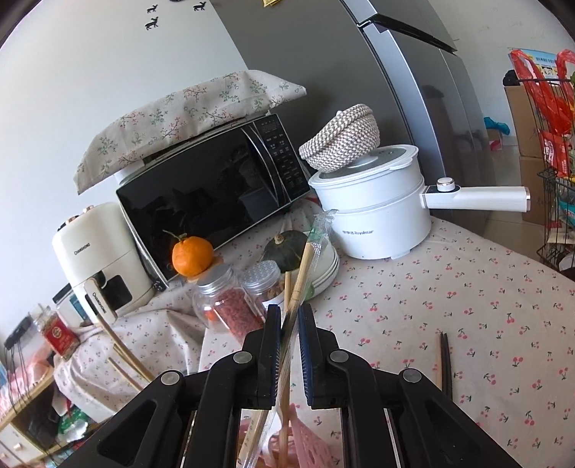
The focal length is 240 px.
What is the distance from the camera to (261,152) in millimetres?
563

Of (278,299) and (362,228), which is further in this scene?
(362,228)

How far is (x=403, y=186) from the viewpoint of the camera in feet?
1.18

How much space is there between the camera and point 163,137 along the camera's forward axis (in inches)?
16.96

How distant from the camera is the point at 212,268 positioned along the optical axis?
0.35m

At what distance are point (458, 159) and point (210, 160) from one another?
0.67 metres

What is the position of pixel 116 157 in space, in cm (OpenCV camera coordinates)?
(-34.5, -16.3, 36.9)

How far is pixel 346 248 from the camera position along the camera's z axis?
46.9 centimetres

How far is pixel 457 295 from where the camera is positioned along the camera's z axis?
0.890 feet

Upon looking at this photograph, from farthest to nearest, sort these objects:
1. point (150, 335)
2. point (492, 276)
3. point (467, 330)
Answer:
point (150, 335)
point (492, 276)
point (467, 330)

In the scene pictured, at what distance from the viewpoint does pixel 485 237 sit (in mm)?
706

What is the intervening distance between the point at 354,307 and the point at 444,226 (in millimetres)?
281

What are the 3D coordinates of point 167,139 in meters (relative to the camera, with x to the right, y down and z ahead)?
(-0.257, -0.209, 0.435)

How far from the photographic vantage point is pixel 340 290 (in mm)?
412

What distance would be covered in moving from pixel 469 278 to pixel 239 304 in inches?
14.21

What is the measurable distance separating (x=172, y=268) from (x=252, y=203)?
248 millimetres

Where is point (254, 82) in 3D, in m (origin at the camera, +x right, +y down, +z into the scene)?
(-0.086, -0.396, 0.519)

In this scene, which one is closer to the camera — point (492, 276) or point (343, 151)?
point (492, 276)

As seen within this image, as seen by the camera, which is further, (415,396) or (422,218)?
(422,218)

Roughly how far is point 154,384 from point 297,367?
0.913ft

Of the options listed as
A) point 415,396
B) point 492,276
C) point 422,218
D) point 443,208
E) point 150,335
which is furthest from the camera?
point 150,335

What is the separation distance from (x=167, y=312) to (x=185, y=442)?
0.52 metres

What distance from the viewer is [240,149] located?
0.54 m
